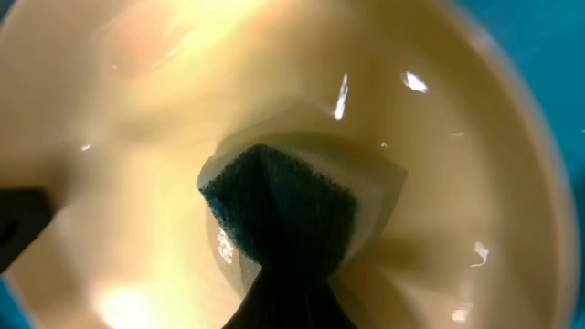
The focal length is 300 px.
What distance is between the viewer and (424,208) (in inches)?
3.60

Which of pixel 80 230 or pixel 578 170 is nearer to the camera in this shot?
pixel 578 170

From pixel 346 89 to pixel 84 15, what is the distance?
9.2 cm

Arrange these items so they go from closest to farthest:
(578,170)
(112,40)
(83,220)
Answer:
(578,170), (112,40), (83,220)

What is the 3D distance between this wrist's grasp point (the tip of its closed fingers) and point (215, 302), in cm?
4.4

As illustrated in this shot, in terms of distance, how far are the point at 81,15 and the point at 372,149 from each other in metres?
0.107

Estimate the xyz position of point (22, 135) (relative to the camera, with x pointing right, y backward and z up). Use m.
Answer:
(-0.104, -0.114, 0.011)

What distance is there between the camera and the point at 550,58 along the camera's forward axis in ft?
0.240

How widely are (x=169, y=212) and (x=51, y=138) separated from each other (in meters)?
0.056

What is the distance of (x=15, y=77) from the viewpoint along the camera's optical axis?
4.29 inches

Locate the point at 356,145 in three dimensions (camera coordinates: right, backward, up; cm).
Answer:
(2.1, -9.1, 0.5)

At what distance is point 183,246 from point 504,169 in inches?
4.42

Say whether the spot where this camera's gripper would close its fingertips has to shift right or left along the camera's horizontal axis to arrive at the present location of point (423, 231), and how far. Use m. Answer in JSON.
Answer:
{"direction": "right", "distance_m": 0.042}

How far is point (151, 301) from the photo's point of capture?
12.7 centimetres

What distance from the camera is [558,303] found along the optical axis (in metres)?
0.087

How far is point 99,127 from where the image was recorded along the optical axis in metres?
0.114

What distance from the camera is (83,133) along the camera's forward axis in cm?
11.6

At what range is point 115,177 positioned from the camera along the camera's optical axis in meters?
0.117

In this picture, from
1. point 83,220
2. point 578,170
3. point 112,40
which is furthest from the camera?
point 83,220

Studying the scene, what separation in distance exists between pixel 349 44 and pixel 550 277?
9.0 centimetres

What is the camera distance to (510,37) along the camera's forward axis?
2.92 inches

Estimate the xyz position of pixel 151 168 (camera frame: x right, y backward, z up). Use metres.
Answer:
(-0.053, -0.112, -0.002)

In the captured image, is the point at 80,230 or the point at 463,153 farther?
the point at 80,230

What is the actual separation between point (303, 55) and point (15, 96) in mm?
110

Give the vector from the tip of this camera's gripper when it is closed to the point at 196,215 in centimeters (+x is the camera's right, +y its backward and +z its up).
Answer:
(-3.5, -1.7, 1.5)

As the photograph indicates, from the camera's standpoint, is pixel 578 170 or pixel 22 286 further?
pixel 22 286

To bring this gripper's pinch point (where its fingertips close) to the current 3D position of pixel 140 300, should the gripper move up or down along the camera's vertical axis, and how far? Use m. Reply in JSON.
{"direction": "down", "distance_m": 0.025}
